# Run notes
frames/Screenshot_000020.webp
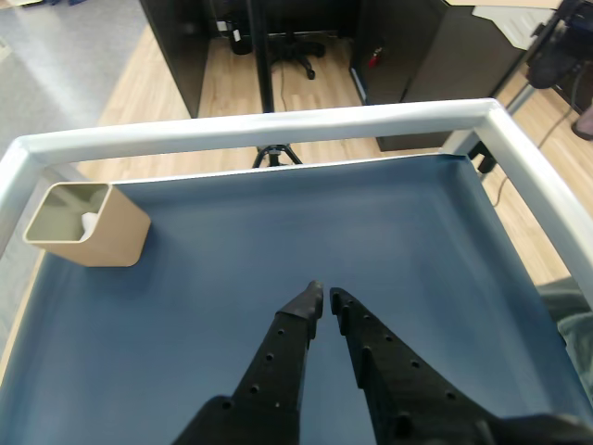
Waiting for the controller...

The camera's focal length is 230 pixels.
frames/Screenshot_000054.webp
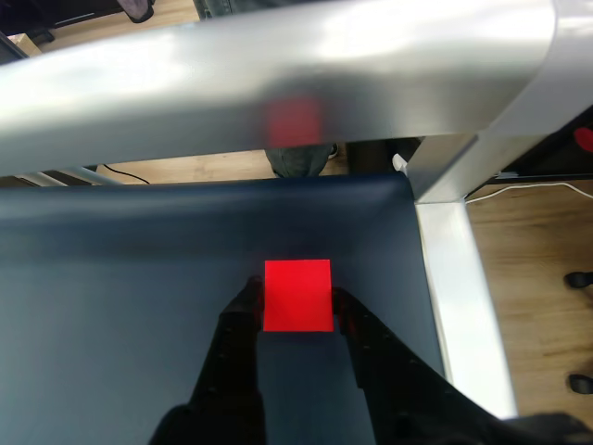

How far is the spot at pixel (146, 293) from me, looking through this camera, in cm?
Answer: 17.8 centimetres
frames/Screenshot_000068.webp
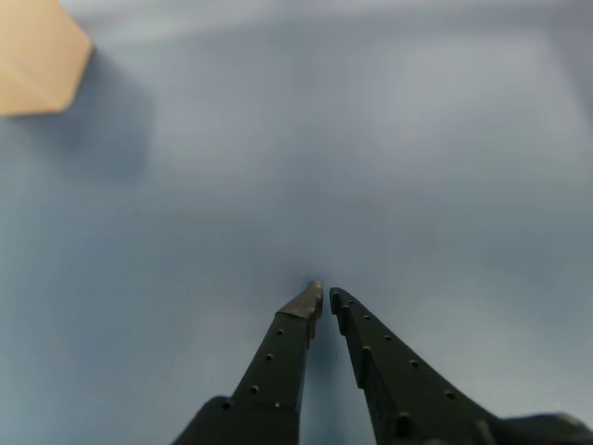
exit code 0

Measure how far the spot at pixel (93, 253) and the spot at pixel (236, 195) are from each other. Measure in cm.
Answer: 10.3 centimetres
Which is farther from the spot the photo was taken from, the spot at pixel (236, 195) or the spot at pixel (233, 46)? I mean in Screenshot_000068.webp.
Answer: the spot at pixel (233, 46)
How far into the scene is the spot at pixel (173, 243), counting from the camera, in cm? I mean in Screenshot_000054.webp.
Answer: 18.6 centimetres
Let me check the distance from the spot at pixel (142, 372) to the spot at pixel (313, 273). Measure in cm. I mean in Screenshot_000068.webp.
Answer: 11.4 centimetres
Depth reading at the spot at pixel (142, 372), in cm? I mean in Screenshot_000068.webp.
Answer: 13.1 centimetres
